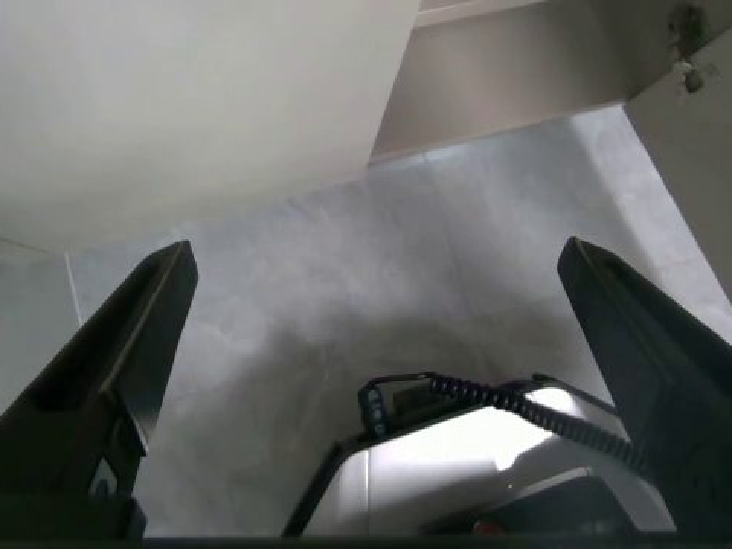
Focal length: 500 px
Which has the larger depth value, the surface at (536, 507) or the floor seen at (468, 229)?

floor seen at (468, 229)

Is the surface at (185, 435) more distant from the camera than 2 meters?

Nope.

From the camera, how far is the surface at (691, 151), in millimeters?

627

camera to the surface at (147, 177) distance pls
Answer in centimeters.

45.2

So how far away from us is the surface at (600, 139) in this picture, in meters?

0.806

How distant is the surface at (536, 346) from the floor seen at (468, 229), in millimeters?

208

